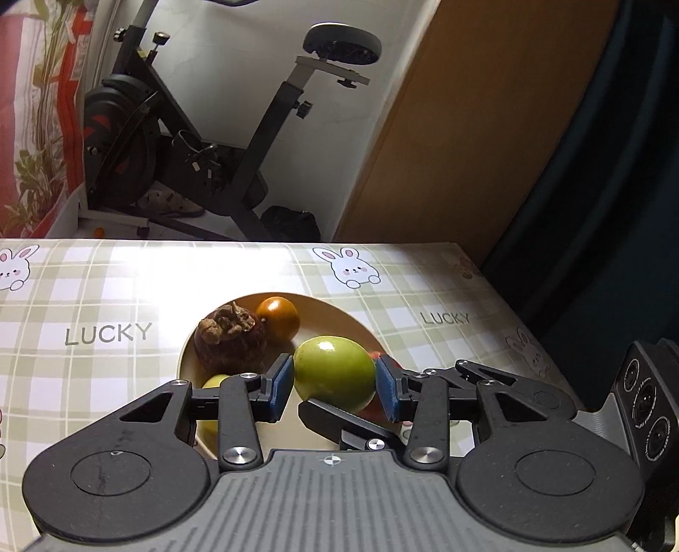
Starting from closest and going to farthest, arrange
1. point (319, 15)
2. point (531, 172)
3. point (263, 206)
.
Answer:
point (531, 172), point (319, 15), point (263, 206)

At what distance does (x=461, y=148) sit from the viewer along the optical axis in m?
0.493

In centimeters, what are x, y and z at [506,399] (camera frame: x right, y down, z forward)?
(5.4, 3.5, 8.3)

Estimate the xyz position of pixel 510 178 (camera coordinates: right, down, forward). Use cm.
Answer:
(34.0, -20.6, 51.3)

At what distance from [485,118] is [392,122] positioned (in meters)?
0.167

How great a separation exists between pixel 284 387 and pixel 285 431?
146mm

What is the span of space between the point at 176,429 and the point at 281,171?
49.15 inches

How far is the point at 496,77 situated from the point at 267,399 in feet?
1.880

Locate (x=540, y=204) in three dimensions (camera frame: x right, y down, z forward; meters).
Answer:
(0.402, -0.160, 0.506)

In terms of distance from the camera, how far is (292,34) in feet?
2.731

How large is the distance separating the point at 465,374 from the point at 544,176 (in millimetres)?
520

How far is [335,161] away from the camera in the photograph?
1.183 metres

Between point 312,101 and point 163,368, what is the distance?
42.33 inches

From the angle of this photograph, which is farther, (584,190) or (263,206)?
(263,206)

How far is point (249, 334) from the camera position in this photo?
0.236 meters

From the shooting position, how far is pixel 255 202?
990 millimetres

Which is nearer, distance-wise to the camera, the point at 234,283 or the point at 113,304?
the point at 113,304

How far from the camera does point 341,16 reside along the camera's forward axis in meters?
0.781

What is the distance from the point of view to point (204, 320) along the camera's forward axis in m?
0.230

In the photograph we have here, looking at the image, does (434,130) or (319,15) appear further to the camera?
(319,15)

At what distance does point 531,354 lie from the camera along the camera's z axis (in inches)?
16.73

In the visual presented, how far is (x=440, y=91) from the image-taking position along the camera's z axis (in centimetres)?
43.2

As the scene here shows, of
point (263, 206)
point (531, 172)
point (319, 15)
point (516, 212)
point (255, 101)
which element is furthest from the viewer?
point (263, 206)
